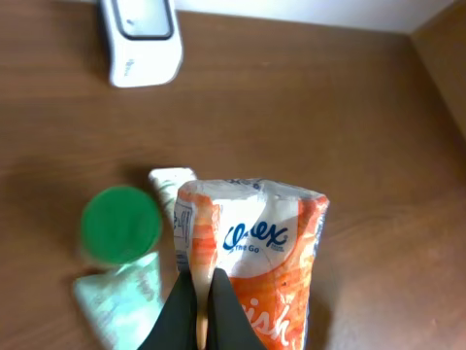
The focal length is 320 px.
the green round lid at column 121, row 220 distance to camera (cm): 27
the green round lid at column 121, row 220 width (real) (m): 0.07
